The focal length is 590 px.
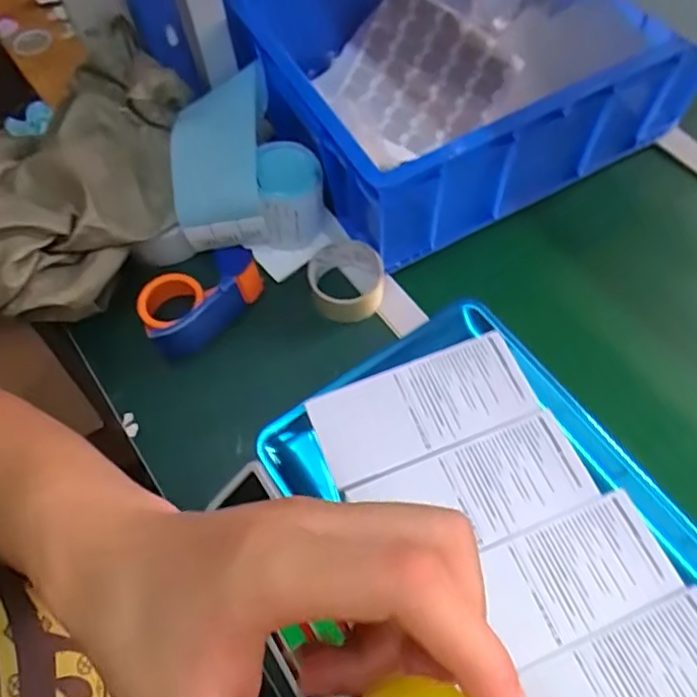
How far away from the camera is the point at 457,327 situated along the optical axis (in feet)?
1.732

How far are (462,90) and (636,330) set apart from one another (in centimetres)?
51.8

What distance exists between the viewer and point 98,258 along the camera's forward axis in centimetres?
64.7

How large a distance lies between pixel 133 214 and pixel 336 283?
253mm

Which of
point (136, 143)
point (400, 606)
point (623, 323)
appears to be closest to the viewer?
point (400, 606)

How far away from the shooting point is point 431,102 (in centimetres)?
74.9

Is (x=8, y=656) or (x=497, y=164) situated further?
(x=497, y=164)

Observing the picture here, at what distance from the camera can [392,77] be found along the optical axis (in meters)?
0.763

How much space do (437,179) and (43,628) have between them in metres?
0.495

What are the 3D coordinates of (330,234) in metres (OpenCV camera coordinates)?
(-0.022, -0.141, 0.727)

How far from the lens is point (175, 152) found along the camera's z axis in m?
0.722

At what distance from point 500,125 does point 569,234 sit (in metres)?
0.331

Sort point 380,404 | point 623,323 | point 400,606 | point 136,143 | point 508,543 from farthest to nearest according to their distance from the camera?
point 623,323 → point 136,143 → point 380,404 → point 508,543 → point 400,606

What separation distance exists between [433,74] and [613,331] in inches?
21.05

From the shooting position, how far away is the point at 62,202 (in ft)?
2.170

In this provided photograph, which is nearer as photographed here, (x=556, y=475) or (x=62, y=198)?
(x=556, y=475)

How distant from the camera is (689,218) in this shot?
34.05 inches

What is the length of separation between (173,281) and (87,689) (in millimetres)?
464

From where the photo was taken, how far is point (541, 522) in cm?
39.6

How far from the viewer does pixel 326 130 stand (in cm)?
59.8

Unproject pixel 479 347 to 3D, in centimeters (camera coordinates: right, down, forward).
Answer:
(10.1, 0.0, 45.4)

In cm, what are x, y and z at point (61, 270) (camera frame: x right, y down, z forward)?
(-31.1, -8.4, 63.7)

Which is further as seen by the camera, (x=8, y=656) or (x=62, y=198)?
(x=62, y=198)
